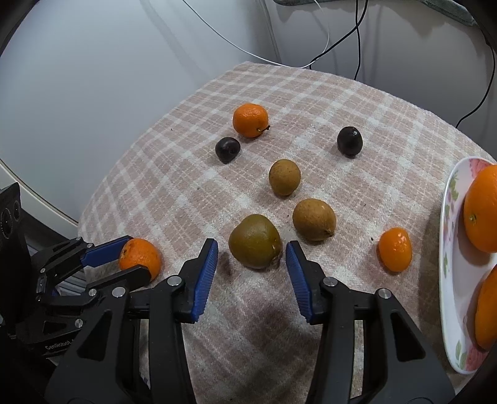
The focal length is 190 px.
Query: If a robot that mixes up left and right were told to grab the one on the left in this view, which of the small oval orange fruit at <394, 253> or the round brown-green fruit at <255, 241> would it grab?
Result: The small oval orange fruit.
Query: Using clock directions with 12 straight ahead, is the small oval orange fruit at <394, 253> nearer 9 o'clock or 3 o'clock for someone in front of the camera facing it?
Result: 9 o'clock.
